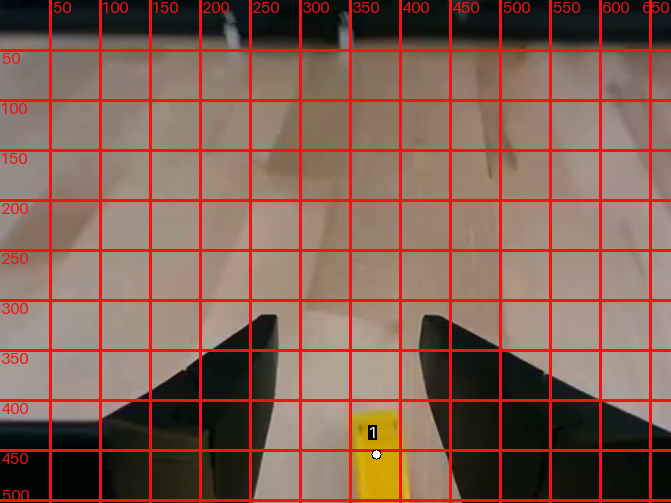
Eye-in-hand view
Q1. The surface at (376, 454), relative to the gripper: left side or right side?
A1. right

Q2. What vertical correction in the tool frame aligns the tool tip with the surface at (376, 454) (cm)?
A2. 6.2cm down

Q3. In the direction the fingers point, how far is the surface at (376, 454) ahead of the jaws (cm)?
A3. roughly 2.6cm

